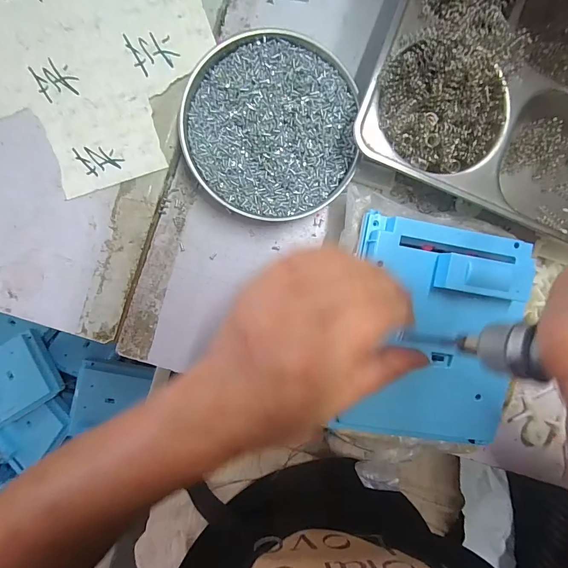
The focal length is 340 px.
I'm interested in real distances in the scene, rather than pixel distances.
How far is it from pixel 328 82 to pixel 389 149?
0.238 feet

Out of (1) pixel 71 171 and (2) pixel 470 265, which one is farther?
(1) pixel 71 171

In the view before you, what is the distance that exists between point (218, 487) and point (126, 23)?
1.398ft

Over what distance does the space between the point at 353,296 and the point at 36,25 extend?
1.014ft

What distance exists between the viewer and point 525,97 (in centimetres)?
25.4

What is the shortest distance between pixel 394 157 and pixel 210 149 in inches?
5.46

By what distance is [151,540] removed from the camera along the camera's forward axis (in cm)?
37.1

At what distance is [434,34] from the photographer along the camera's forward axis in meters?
0.24

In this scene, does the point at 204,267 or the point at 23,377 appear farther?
the point at 23,377

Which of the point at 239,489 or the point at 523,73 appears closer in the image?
the point at 523,73

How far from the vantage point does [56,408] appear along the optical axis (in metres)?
0.66

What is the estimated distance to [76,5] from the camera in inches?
9.95

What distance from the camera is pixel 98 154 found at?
260 mm

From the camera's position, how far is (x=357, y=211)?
0.831 ft

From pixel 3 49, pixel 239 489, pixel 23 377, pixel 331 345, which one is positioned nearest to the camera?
pixel 331 345

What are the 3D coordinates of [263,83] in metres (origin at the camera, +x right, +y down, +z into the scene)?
(-0.016, -0.154, 0.260)

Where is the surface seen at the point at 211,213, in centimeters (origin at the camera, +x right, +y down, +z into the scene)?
(-6.0, -5.9, 28.1)

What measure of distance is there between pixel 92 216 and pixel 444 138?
0.27 metres

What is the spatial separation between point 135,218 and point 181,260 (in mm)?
47

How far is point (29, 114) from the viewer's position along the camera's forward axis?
255 mm

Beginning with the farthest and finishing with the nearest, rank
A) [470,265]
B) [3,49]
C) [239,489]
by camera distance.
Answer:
[239,489] → [3,49] → [470,265]

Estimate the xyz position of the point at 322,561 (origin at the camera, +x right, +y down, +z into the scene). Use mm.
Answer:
(22, 161, 197)

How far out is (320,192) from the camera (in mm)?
275
